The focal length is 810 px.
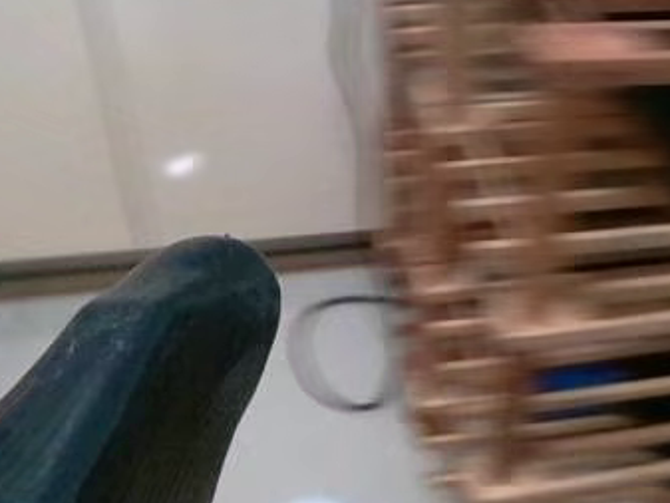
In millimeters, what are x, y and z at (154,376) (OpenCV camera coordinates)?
(-15, 11, 73)

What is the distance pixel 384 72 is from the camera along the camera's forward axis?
35.81 inches

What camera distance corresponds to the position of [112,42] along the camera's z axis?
86.7 centimetres

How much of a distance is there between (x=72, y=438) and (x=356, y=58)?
2.839ft

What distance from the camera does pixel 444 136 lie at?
0.663 m

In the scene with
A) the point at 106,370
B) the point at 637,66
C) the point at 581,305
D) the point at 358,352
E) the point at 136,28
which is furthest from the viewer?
the point at 358,352

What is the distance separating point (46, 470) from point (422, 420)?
89.1 centimetres

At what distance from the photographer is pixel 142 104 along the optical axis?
3.008 feet

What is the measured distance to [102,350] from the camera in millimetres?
73

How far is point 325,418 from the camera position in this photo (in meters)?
0.962

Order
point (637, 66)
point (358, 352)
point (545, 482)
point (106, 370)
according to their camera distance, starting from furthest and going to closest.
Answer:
1. point (358, 352)
2. point (545, 482)
3. point (637, 66)
4. point (106, 370)

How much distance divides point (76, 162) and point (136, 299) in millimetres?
928

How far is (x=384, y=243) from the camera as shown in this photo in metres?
1.077

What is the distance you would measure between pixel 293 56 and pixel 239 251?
0.823 m

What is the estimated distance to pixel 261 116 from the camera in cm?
94.0

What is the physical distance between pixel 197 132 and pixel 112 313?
0.890 meters

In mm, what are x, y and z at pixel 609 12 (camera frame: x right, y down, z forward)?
(142, -124, 400)

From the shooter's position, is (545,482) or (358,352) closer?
(545,482)

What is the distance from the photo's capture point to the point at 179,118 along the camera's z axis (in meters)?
0.933

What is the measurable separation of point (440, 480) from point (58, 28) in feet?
2.037

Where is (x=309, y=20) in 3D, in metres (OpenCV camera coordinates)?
(-0.027, -0.246, 0.865)

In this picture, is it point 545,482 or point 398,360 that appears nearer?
point 545,482

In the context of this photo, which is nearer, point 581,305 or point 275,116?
point 581,305
